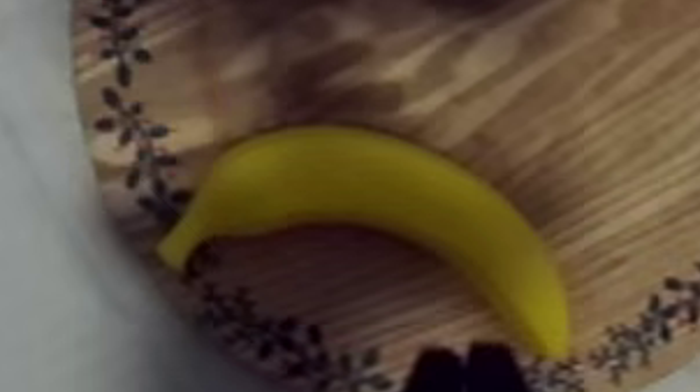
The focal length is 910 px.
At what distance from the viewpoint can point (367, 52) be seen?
32.8 centimetres

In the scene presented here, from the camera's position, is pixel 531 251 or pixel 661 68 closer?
pixel 531 251

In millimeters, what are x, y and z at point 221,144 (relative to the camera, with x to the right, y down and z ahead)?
(-47, -18, 324)

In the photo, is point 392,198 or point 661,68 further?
point 661,68

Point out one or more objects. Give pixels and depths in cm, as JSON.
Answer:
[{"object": "banana", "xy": [378, 193], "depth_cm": 29.8}]

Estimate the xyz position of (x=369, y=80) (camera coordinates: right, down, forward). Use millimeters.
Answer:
(7, -42, 329)

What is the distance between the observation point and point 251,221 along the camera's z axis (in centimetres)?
30.6

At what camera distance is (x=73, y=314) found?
1.073 ft

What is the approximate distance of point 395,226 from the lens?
0.996 ft

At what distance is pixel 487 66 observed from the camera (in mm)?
329

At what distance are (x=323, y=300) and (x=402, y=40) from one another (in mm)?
99

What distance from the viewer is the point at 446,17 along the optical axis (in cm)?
32.9

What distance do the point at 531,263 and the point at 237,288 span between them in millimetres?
105

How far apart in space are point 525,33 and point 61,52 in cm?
17.5

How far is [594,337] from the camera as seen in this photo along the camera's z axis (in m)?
0.32

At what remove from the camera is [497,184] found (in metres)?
0.33

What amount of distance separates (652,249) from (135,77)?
0.20 meters
